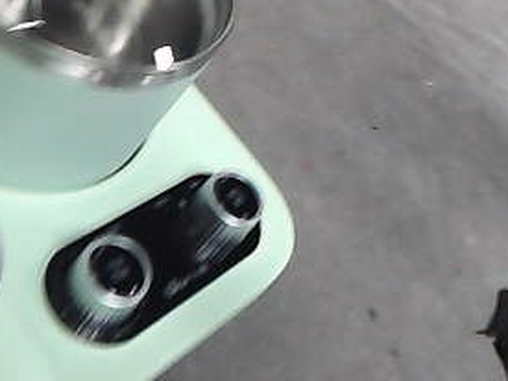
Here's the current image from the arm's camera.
1. In a per-half count of items, which half's total, right or left, does the knob at pixel (111,272) not add to?
a. left
b. right
b
2. Which side should I shove the knob at pixel (111,272) from, right or left, so it slides out of the frame across the more distant side edge?
a. left
b. right
a
